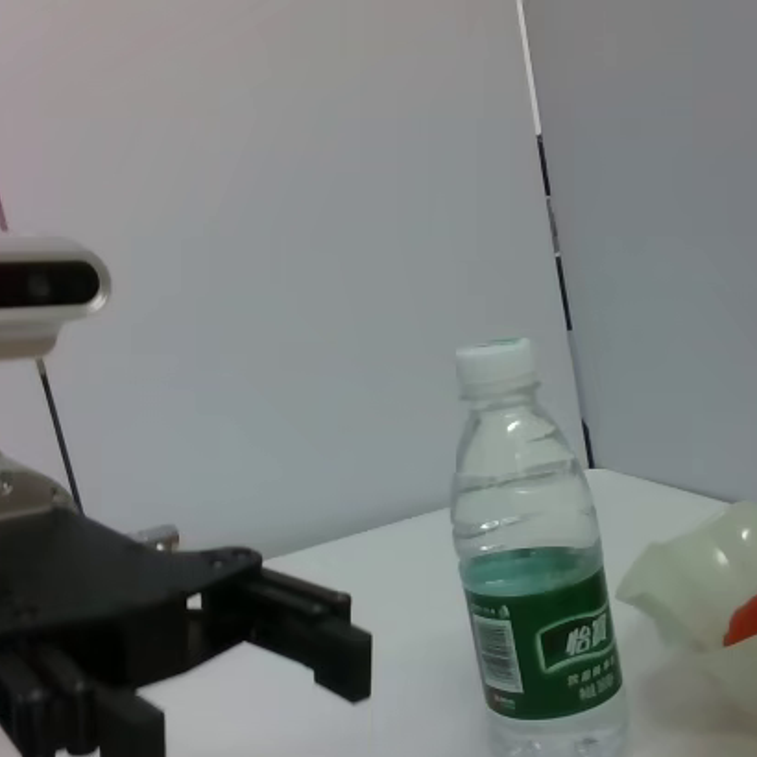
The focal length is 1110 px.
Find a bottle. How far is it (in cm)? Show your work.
Location: (536, 564)
Opposite edges: (460, 572), (600, 546)
Size in pixels = √((600 - 460)² + (572 - 546)²) = 142 px
True size ≈ 5.8 cm
Distance from the camera = focal length × true size / size in pixels = 1110 × 5.8 / 142 = 45.3 cm
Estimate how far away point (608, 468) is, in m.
0.93
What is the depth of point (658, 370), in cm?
83.2
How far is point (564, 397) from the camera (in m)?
0.93
